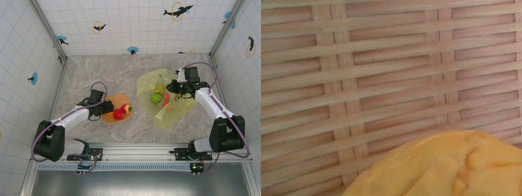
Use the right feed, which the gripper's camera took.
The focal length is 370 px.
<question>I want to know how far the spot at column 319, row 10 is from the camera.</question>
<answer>3.9 inches</answer>
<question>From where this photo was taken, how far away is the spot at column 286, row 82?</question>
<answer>3.9 inches</answer>
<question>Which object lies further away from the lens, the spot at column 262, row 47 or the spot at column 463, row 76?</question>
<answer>The spot at column 463, row 76</answer>
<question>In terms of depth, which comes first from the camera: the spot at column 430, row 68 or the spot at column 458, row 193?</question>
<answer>The spot at column 458, row 193</answer>
